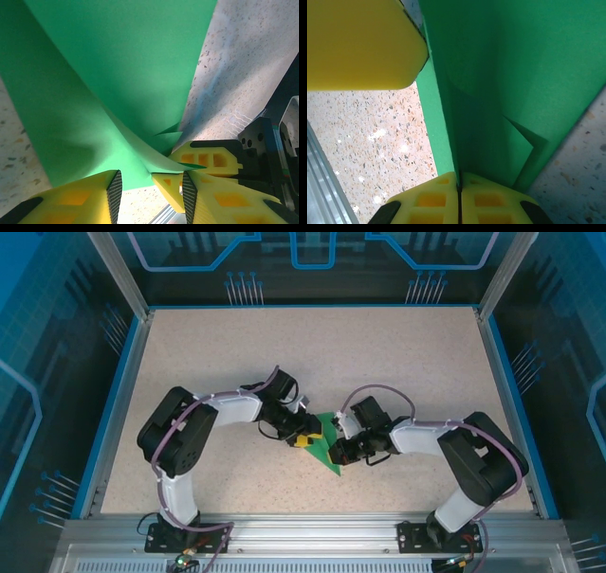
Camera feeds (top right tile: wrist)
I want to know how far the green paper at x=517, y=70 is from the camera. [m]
0.074 m
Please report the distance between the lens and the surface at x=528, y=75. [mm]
72 mm
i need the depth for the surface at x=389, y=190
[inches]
5.7 in
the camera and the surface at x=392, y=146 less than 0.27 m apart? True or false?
true
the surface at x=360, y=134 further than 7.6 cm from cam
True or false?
true
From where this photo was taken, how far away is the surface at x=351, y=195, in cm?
19.2 cm
